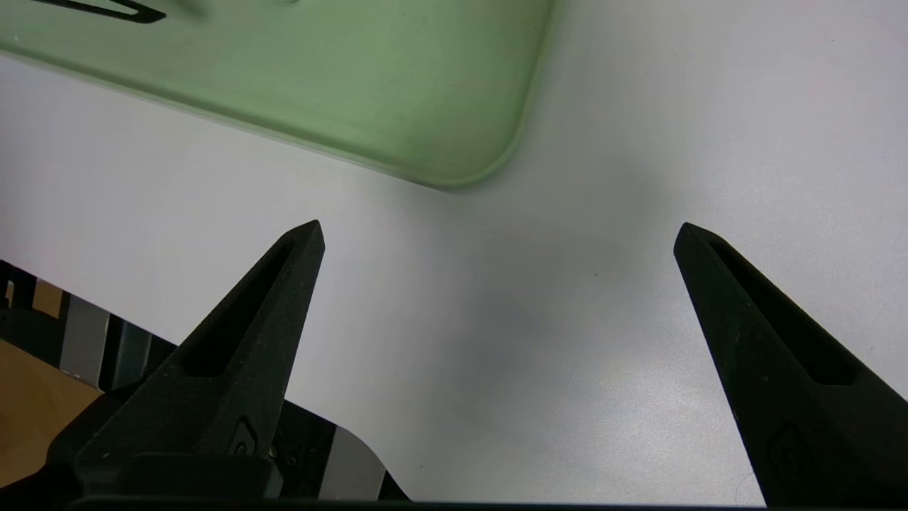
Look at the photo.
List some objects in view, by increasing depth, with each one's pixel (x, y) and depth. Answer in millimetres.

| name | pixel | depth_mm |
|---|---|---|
| black plastic object | [816, 426] | 65 |
| green plastic tray | [431, 92] | 217 |
| black plastic object | [302, 441] | 385 |
| black plastic object | [127, 346] | 445 |
| black plastic object | [39, 333] | 480 |

